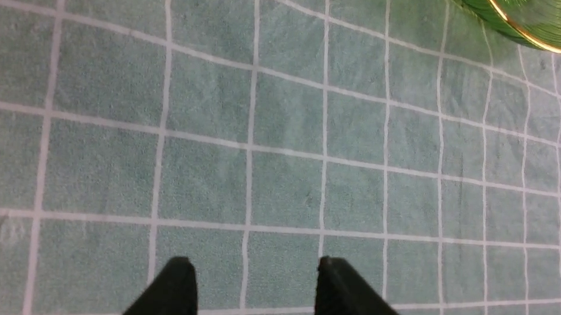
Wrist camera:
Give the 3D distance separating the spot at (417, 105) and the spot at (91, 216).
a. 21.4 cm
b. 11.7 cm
a

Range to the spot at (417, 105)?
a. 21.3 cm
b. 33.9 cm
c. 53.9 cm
b

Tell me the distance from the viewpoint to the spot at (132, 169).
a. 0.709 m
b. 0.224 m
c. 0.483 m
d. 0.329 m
b

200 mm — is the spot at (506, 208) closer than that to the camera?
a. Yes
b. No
b

